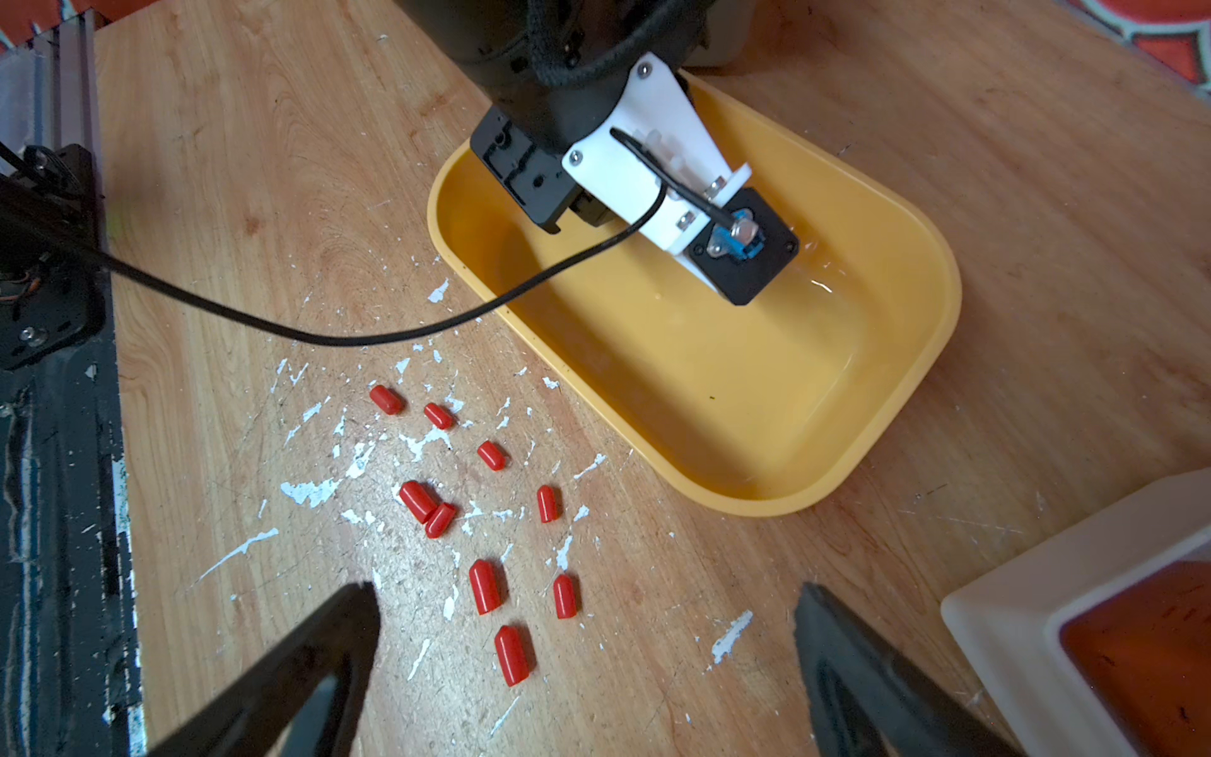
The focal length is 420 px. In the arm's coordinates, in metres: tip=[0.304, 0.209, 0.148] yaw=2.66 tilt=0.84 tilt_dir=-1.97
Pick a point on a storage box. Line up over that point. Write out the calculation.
Storage box: pixel (721, 373)
Going straight down, the gripper lands at: (620, 576)
Error right in the picture: about 0.061 m
Error up in the picture: about 0.102 m
Picture right, in the arm's axes = (cos(yaw), sin(yaw)) = (cos(2.66), sin(2.66)) = (-0.886, 0.463)
Picture up, in the arm's axes = (-sin(yaw), cos(yaw)) = (-0.463, -0.886)
Move = error right * picture right + error up * picture up = 0.061 * (-0.886, 0.463) + 0.102 * (-0.463, -0.886) = (-0.101, -0.062) m
Goal = tip + move = (0.304, 0.209) + (-0.101, -0.062) = (0.203, 0.147) m
Distance to move = sqrt((-0.101)^2 + (-0.062)^2) = 0.119 m
Lined up to begin with (within 0.02 m)? 0.119 >= 0.02, so no
